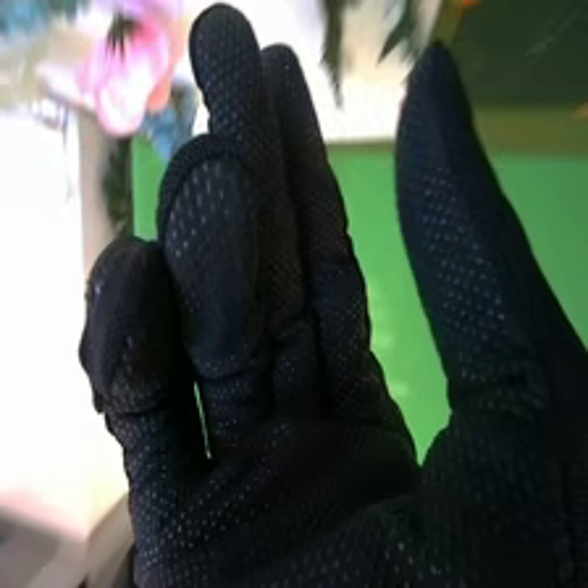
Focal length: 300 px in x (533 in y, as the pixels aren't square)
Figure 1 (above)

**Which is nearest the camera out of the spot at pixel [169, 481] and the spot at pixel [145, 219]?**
The spot at pixel [169, 481].

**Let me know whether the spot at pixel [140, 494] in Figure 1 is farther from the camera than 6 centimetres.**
Yes.

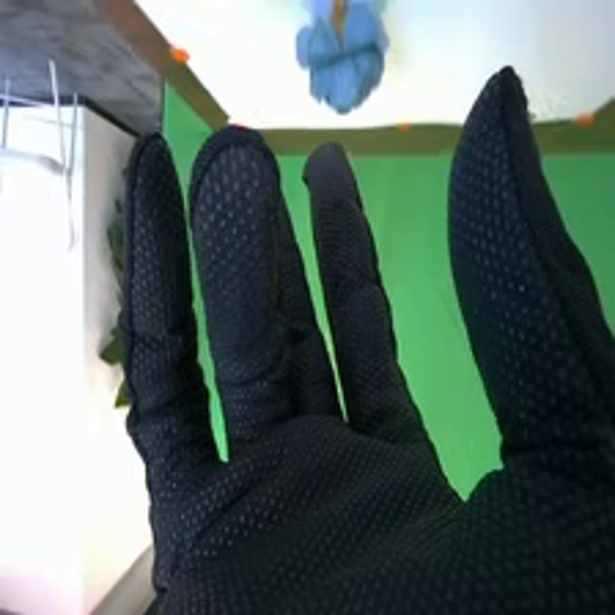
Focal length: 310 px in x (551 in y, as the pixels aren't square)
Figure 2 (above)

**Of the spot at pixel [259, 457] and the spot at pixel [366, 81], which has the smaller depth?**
The spot at pixel [259, 457].

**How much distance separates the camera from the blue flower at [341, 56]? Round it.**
16 centimetres.

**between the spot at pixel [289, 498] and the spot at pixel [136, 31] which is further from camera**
The spot at pixel [136, 31].

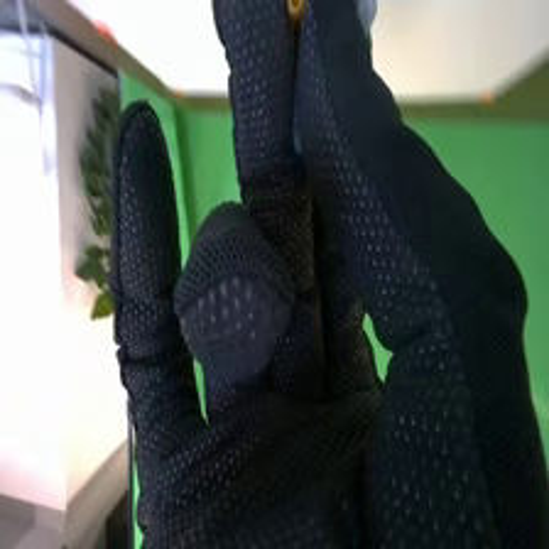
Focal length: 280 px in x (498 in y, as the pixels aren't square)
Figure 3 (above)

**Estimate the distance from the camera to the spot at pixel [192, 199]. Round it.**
63 centimetres.

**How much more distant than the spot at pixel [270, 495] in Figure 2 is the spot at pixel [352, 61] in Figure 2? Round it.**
8 centimetres.

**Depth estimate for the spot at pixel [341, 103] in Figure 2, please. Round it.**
16 centimetres.

